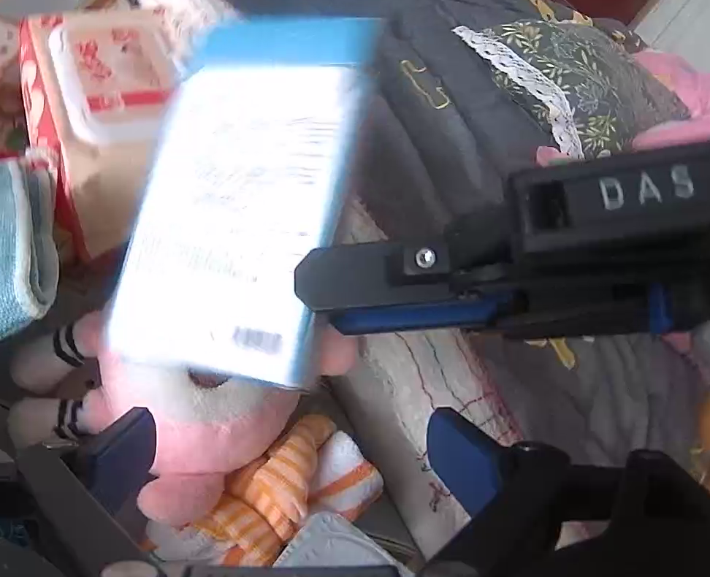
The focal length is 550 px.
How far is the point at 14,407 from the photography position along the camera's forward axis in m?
0.202

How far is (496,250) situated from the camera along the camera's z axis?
0.117 meters

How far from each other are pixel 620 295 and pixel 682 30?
8.210ft

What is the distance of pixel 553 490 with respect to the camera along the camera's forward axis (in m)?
0.086

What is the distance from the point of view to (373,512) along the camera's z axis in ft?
0.856

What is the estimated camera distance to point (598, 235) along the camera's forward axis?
0.322 feet

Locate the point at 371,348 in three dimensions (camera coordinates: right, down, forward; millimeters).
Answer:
(8, 30, 271)

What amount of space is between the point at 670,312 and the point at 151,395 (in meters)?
0.177

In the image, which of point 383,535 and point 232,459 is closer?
point 232,459

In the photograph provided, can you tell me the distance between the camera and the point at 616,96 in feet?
1.759

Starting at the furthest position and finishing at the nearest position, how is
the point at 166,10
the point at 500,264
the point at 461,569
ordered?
the point at 166,10 > the point at 500,264 > the point at 461,569

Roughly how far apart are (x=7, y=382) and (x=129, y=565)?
0.194 meters

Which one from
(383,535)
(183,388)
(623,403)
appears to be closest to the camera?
(183,388)

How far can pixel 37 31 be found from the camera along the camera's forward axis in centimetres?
28.4

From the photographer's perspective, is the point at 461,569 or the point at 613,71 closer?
the point at 461,569

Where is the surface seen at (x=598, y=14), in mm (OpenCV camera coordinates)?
(1175, -1265, 2162)

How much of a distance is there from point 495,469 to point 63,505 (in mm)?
79

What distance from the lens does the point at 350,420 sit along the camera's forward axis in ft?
0.937

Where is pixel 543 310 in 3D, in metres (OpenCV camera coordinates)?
(0.063, 0.007, 0.176)

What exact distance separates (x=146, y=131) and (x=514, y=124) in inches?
15.25

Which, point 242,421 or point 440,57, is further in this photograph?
point 440,57

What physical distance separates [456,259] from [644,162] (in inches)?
1.88

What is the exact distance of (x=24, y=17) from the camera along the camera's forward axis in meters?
0.355
